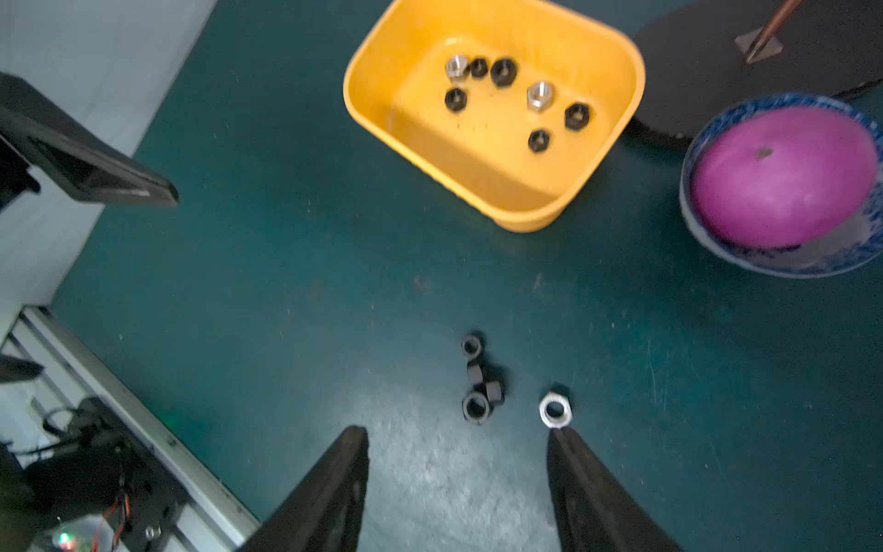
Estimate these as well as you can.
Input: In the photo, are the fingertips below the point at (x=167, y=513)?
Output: no
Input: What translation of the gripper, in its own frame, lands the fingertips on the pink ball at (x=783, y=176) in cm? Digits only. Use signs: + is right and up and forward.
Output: (+19.7, +5.3, +12.6)
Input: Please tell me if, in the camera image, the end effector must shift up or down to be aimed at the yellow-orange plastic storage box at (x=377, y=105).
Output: up
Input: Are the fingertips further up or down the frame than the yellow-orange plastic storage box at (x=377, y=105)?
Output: down
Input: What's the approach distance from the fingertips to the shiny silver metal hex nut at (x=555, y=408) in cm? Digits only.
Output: 11.9
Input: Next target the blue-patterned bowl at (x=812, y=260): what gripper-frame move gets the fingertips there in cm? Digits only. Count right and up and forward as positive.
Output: (+23.1, +0.5, +11.9)
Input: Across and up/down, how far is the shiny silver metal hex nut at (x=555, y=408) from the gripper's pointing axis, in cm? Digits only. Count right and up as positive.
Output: (+8.6, -12.0)
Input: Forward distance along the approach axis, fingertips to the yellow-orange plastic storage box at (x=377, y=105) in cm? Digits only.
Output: 30.3
